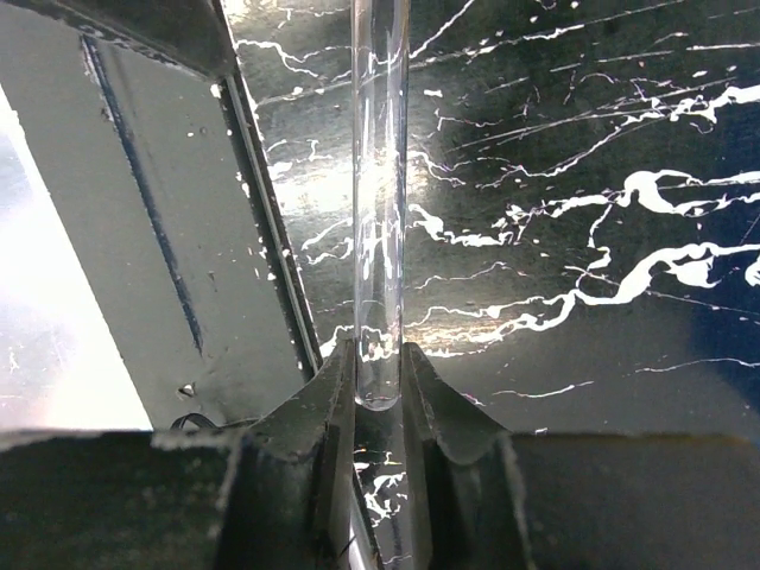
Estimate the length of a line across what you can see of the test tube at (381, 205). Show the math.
True size ≈ 1.4 cm
Endpoints: (354, 205), (404, 205)
Size in pixels = 404 - 354 = 50 px
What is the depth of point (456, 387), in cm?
26.9
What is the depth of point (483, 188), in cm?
22.8
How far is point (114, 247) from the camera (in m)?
0.269
